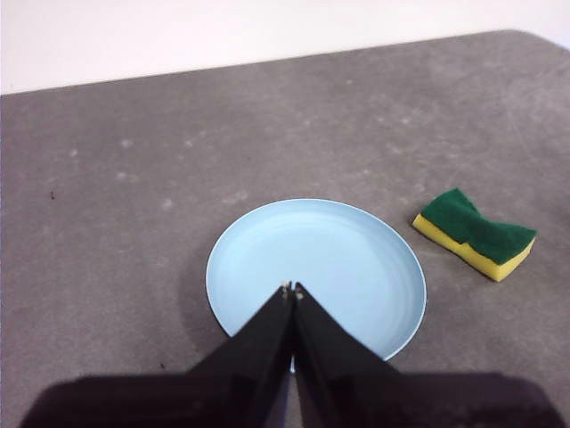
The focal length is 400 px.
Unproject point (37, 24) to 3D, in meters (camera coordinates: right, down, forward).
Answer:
(-0.376, -0.281, 0.598)

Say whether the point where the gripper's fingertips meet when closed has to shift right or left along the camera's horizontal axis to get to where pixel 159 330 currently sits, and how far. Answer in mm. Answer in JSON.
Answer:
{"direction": "left", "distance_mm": 114}

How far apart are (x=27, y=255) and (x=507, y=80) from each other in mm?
836

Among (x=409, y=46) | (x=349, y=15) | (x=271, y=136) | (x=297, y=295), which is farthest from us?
(x=409, y=46)

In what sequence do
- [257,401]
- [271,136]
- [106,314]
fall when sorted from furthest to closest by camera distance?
1. [271,136]
2. [106,314]
3. [257,401]

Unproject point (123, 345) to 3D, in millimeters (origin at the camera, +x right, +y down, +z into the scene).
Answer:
(-140, 109, 339)

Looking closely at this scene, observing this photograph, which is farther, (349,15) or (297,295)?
(349,15)

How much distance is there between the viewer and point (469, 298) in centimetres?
39.8

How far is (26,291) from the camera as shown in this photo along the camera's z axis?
0.372 m

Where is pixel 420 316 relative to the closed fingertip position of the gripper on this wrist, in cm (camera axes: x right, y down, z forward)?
(11.1, 6.1, 21.7)

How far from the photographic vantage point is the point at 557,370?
34.8 centimetres

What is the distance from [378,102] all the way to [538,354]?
0.466 metres

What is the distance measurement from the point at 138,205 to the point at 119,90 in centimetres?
30.3

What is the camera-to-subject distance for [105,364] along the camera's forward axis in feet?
1.069

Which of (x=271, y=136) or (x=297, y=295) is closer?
(x=297, y=295)

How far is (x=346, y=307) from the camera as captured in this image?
375mm

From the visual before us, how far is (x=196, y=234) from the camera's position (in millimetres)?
438

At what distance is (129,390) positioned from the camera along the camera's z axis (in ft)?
0.180

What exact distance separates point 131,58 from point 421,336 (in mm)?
625

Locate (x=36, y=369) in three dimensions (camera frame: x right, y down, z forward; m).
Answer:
(-0.201, 0.122, 0.319)

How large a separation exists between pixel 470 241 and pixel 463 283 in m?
0.046

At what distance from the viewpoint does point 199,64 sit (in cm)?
73.9

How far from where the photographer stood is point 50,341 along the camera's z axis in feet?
1.105

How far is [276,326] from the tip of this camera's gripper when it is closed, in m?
0.034

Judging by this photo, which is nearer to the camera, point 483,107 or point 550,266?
point 550,266

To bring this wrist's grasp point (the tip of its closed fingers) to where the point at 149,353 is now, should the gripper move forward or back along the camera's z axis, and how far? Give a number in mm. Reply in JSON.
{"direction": "forward", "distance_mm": 202}

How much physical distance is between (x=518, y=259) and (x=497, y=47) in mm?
706
